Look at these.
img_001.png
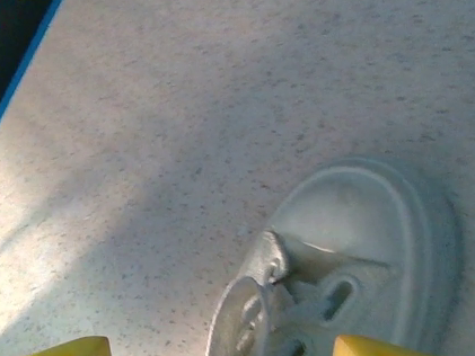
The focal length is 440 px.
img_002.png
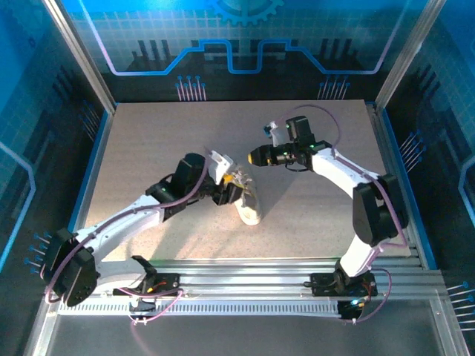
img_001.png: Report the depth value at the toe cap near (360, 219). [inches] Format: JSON {"result_in": 7.5}
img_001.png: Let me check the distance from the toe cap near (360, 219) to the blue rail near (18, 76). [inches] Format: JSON {"result_in": 23.4}
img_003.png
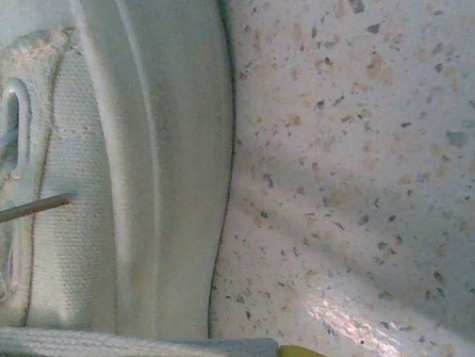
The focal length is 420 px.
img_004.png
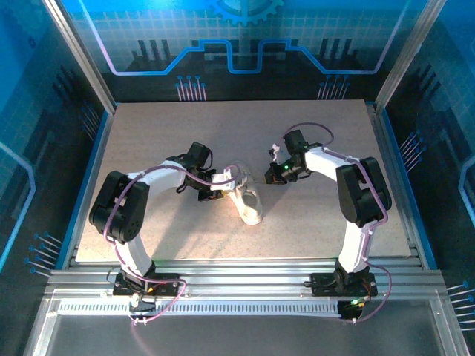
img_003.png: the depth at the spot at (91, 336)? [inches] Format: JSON {"result_in": 4.0}
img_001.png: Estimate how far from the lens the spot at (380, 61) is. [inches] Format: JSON {"result_in": 10.5}
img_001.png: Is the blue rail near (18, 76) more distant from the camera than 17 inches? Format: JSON {"result": true}
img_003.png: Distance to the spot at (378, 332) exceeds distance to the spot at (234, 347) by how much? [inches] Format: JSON {"result_in": 0.9}
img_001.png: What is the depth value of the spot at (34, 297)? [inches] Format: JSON {"result_in": 16.4}
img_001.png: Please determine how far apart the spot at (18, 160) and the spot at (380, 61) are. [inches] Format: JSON {"result_in": 17.3}
